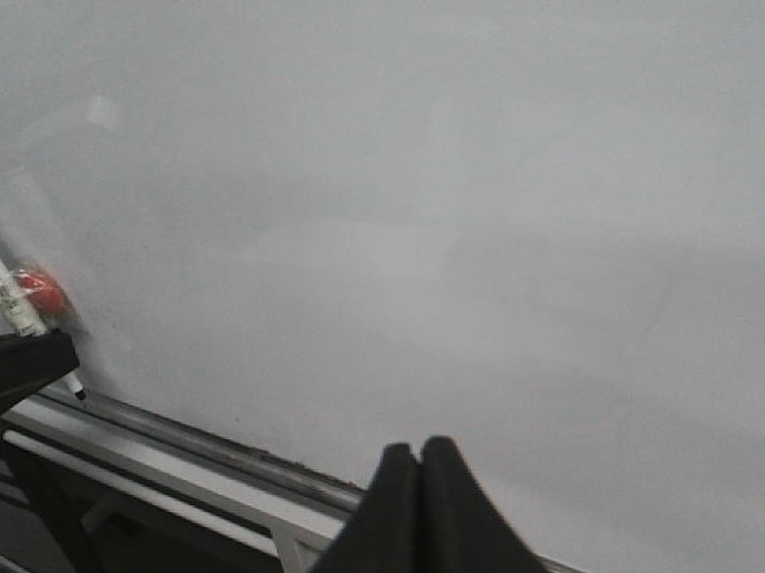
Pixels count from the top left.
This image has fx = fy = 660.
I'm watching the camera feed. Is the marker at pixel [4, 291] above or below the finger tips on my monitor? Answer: above
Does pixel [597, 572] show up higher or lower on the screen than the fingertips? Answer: lower
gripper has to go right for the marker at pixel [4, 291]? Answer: nope
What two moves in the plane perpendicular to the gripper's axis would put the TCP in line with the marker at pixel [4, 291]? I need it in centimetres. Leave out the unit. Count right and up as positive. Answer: [-23.0, -4.9]
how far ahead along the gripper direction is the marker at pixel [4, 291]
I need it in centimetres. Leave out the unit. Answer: 25.4
